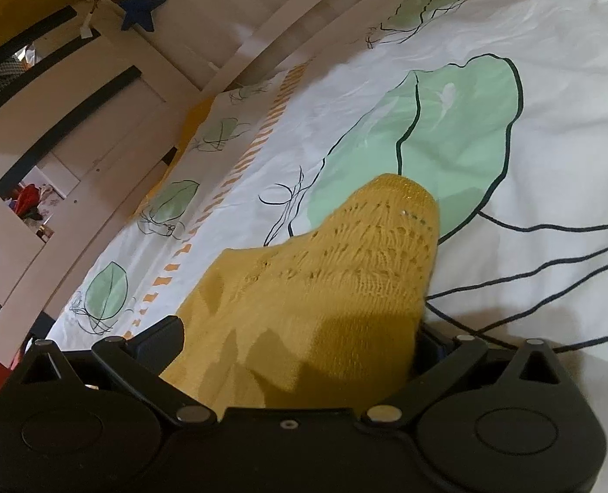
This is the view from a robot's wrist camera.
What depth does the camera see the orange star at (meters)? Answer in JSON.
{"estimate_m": null}
Measure the blue star at x=140, y=6 to point x=508, y=29, straight line. Report lengths in meters. Answer in JSON.
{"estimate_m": 1.25}
Let me know the depth of point x=243, y=50. Report lengths in meters. Answer in JSON.
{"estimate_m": 0.93}
